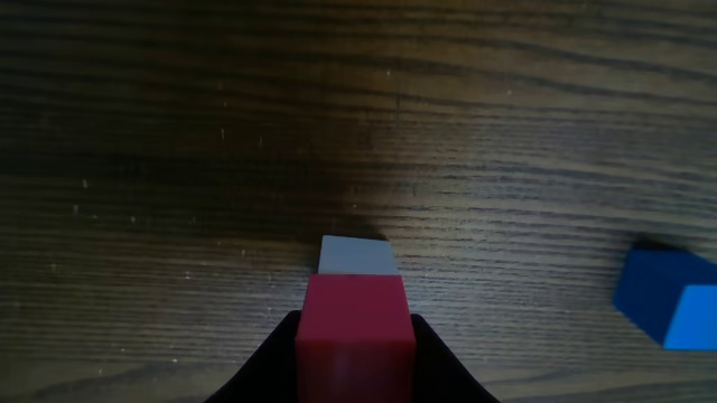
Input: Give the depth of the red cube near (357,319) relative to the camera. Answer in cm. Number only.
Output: 8
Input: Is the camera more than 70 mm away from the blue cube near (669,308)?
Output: Yes
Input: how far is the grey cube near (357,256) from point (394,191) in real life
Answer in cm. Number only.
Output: 3
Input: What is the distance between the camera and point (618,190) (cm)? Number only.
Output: 13
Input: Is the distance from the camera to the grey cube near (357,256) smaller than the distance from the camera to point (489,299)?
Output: Yes
